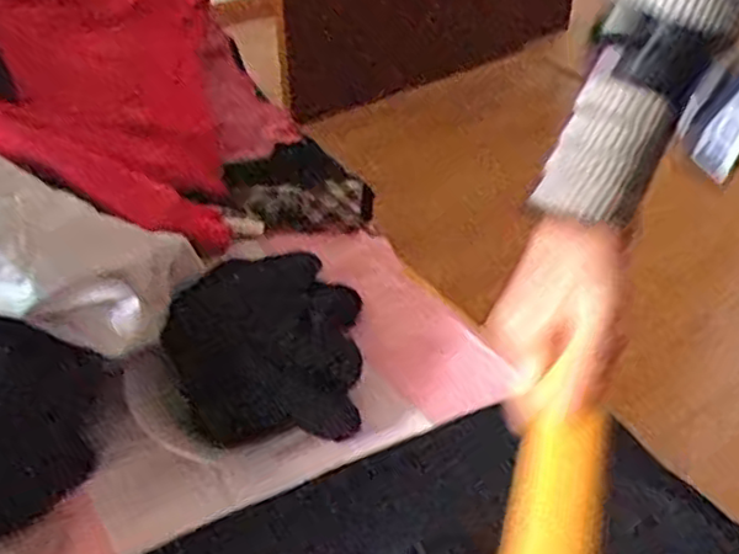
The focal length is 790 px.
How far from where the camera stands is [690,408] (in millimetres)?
1261

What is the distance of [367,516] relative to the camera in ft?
1.85

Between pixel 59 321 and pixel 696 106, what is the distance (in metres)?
0.44

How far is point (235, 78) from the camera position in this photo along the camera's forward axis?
1012mm

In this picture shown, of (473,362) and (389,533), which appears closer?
(389,533)

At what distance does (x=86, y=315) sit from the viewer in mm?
573

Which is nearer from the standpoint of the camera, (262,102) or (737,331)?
(262,102)

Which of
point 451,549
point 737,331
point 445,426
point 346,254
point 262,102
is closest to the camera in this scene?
point 451,549

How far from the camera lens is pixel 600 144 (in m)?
0.41

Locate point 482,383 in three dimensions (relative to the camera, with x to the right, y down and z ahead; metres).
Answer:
(0.096, 0.090, 0.664)

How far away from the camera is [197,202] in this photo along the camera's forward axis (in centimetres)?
79.5

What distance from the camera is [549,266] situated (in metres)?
0.42

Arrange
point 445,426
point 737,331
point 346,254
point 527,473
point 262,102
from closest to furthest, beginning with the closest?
point 527,473
point 445,426
point 346,254
point 262,102
point 737,331

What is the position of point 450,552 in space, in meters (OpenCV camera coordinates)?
(0.056, 0.191, 0.544)

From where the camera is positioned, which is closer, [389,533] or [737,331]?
[389,533]

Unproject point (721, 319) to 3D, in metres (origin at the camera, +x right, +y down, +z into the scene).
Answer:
(0.662, 0.080, 1.455)

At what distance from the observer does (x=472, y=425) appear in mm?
627

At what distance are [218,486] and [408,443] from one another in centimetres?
14.6

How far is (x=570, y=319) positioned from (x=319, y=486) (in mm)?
261

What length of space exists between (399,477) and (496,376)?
0.14 meters

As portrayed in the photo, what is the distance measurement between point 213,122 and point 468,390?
50.0cm

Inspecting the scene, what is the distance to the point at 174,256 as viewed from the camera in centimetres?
66.1

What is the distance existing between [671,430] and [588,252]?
3.068ft
